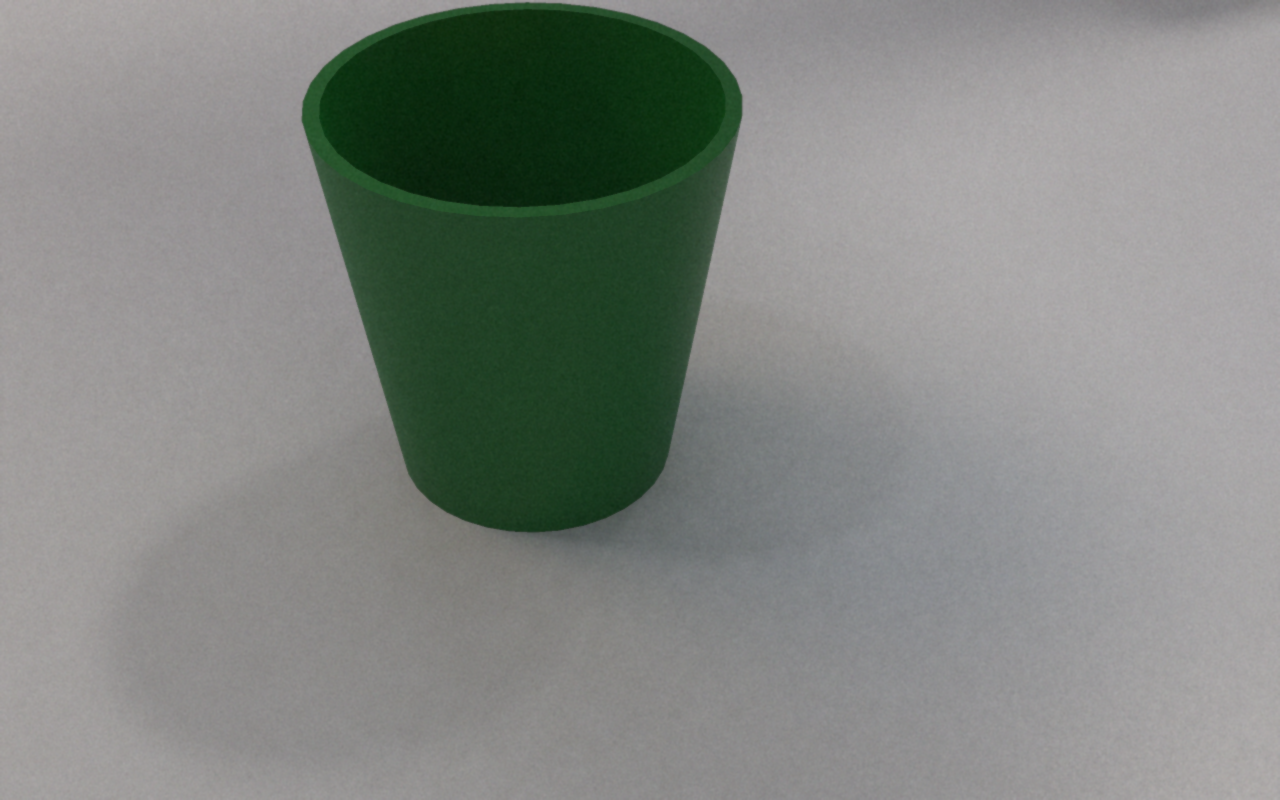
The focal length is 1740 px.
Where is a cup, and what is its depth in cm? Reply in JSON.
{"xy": [535, 300], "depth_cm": 29.0}
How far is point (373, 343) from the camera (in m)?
0.319
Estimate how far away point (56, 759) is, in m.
0.290
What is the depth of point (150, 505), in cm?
33.9
